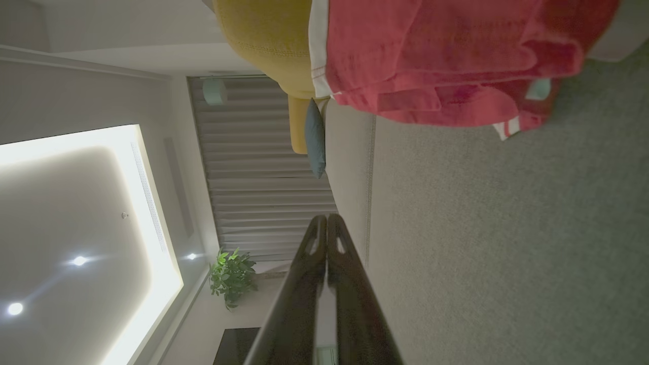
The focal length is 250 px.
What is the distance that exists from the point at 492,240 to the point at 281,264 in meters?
4.355

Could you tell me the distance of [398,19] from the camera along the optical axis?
0.115 meters

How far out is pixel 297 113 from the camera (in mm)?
2811

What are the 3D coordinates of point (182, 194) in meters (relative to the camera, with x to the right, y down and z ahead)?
(-2.197, -0.130, 3.842)

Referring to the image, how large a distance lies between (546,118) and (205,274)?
4.889 meters

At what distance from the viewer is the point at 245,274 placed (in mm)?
3754

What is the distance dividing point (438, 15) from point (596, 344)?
0.513ft

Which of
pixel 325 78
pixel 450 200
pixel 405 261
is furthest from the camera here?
pixel 405 261

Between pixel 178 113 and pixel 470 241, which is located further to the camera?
pixel 178 113

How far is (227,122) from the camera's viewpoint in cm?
368.1

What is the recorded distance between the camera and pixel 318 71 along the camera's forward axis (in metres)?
0.163

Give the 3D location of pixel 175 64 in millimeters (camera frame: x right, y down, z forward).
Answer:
(-1470, -1365, 2415)

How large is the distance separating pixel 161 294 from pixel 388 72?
4001 mm

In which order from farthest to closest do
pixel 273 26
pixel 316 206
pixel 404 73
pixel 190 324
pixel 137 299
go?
pixel 316 206
pixel 190 324
pixel 137 299
pixel 273 26
pixel 404 73

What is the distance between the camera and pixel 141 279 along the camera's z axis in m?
2.891

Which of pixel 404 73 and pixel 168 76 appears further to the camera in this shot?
pixel 168 76

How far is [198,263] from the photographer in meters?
4.262

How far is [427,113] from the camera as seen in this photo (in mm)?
139

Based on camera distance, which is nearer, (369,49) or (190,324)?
(369,49)

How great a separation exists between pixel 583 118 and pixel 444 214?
0.108 meters

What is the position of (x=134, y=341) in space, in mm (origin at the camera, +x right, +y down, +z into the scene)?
(-2135, 1560, 2710)

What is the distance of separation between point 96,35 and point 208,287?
11.375 ft

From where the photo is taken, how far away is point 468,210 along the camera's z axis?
172 mm
